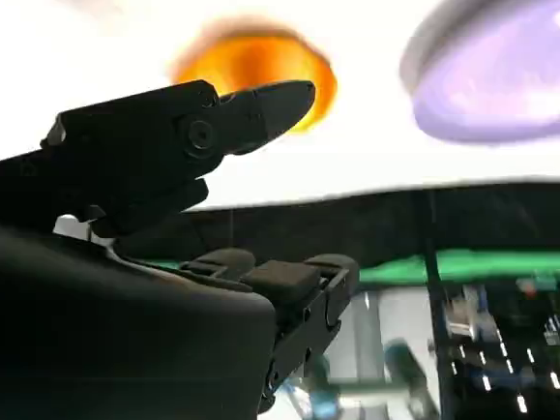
Give the pixel coordinates of a plate. -> (506, 82)
Need depth of pixel (357, 342) from the camera. Measure in mm. -> 1250 mm.
